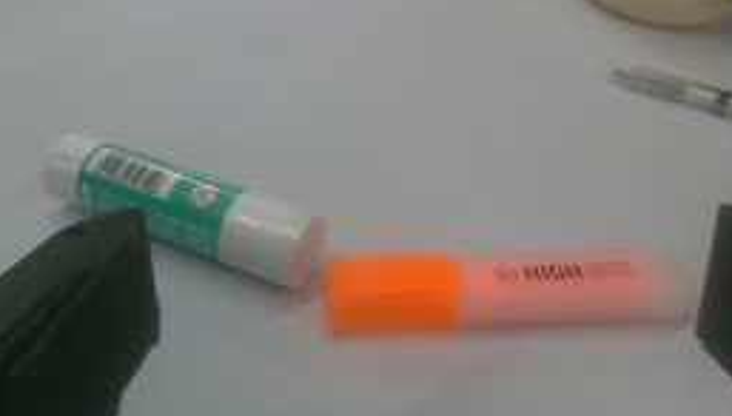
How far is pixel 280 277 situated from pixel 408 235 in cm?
5.4

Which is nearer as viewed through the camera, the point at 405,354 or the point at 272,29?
the point at 405,354

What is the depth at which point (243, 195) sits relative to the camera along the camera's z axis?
197 mm

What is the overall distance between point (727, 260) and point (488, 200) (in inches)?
6.21

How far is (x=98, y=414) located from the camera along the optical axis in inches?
2.96

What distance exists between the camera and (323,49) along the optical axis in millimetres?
325

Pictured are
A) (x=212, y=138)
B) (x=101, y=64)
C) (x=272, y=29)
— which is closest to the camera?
(x=212, y=138)

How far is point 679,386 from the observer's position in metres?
0.18

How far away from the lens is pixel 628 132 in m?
0.29

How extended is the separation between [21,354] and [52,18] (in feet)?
1.06

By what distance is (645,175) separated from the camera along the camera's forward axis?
0.860 ft

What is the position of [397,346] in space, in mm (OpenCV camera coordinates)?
(9, 42, 188)

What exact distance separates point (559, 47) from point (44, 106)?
268 mm

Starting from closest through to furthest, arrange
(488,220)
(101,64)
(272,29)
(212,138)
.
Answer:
(488,220) → (212,138) → (101,64) → (272,29)

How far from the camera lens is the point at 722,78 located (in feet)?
1.10

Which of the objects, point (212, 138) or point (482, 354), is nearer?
point (482, 354)

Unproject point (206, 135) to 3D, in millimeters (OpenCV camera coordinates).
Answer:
(-68, -31, 261)

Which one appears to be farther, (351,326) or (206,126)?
(206,126)

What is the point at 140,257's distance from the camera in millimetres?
86

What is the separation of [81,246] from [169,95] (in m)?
0.22

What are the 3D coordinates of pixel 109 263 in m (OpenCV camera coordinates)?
(-0.033, 0.007, 0.079)

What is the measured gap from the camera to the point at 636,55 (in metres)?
0.35

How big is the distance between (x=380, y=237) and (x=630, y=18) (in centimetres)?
26.6
